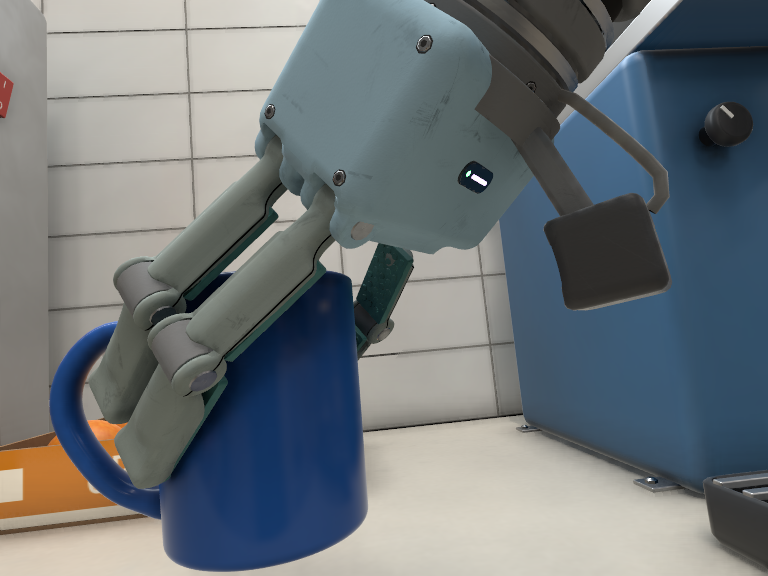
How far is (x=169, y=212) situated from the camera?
665 millimetres

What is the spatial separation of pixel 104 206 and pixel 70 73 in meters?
0.20

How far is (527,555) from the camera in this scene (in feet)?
0.79

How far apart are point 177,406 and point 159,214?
60.2 cm

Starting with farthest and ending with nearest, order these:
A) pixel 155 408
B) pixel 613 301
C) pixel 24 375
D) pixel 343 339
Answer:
pixel 24 375, pixel 343 339, pixel 155 408, pixel 613 301

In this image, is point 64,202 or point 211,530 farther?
point 64,202

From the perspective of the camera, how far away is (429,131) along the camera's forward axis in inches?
4.50

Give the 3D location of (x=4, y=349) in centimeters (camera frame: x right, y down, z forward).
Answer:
(-37.5, 6.1, 47.0)

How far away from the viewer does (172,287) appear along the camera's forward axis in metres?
0.14

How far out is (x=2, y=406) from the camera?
1.512 feet

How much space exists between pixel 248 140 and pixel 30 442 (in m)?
0.46

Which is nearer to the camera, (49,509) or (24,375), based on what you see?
(49,509)

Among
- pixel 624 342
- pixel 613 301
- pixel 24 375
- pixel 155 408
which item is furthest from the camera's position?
pixel 24 375

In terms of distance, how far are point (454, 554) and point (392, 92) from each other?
23.4 centimetres

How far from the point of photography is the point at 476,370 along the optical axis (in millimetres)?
672

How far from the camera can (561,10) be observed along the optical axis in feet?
0.38

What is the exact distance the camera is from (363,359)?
0.66 meters

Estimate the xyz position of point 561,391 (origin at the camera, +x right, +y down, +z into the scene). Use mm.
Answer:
(173, 101, 465)

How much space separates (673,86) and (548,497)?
29.0 cm

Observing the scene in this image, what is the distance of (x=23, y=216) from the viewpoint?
51.5 cm

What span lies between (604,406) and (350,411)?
0.29m

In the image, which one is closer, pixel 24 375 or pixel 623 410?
pixel 623 410

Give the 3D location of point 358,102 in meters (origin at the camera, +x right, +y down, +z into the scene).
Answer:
(-0.006, -0.045, 0.117)
